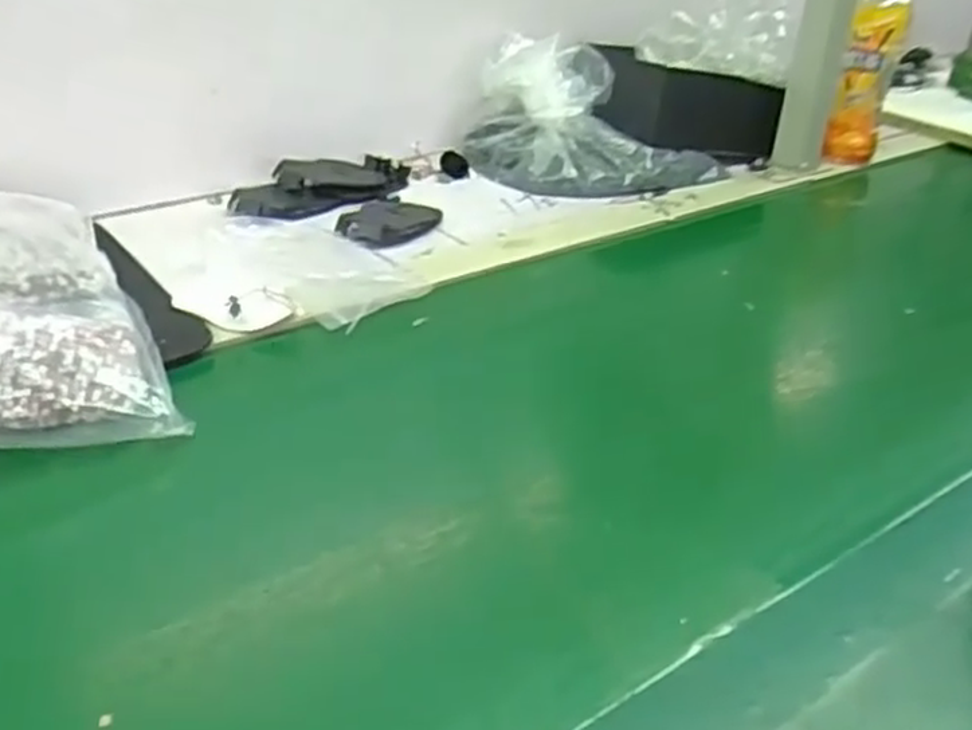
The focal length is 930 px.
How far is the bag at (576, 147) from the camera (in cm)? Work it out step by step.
Edge pixels: (483, 103), (723, 170)
Real size ≈ 27.3 cm
Apparent size = sqrt((723 - 483)^2 + (170 - 103)^2) = 249 px
Depth = focal length * real size / apparent size = 930 * 27.3 / 249 = 102.0 cm
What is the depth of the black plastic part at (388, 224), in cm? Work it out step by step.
Edge pixels: (335, 226), (441, 221)
Real size ≈ 10.1 cm
Apparent size = sqrt((441 - 335)^2 + (226 - 221)^2) = 106 px
Depth = focal length * real size / apparent size = 930 * 10.1 / 106 = 88.6 cm
